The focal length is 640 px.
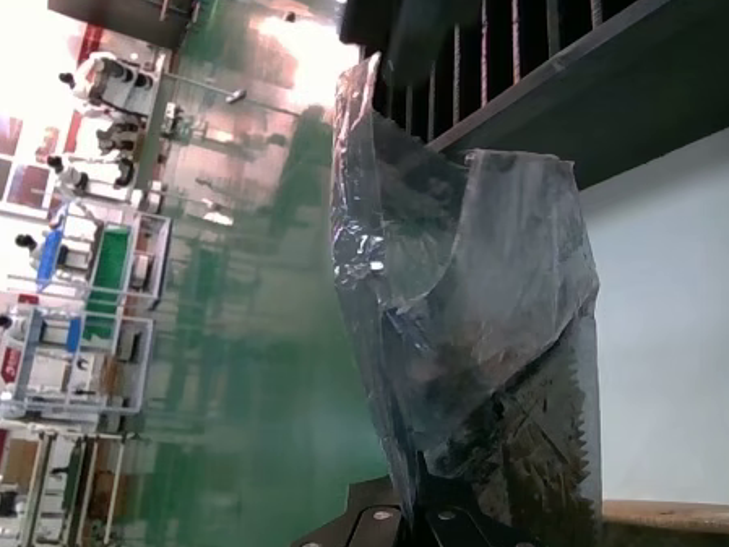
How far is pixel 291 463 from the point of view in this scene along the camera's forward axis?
3.078 metres

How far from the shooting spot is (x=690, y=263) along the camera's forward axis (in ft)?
1.485

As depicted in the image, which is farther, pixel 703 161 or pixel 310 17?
pixel 310 17

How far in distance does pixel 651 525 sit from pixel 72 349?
6406mm

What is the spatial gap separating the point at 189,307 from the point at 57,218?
1765 millimetres

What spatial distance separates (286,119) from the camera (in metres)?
3.989

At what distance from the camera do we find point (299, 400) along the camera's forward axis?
311.1 centimetres

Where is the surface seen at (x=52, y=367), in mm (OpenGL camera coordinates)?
(-2988, -899, -6219)

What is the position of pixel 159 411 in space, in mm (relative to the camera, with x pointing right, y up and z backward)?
(-1797, -1210, -5719)

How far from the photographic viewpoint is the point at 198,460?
14.484 ft

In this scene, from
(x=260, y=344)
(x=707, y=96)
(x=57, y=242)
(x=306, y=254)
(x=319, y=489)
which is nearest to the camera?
(x=707, y=96)

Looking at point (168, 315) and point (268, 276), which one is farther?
point (168, 315)

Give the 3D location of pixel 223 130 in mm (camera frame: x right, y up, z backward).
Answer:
(-1211, 1230, -5453)

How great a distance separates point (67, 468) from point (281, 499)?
3.709m

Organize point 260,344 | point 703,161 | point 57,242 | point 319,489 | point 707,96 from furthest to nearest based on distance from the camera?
point 57,242
point 260,344
point 319,489
point 703,161
point 707,96

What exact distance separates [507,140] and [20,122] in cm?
732.8

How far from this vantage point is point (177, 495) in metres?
4.671

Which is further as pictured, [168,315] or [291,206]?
[168,315]

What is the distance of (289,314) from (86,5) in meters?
5.050

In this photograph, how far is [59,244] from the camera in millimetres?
6019

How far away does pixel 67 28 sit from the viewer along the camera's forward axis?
6753mm

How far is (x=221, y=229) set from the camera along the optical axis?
16.379ft

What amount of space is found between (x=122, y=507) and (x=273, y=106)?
4.012 m
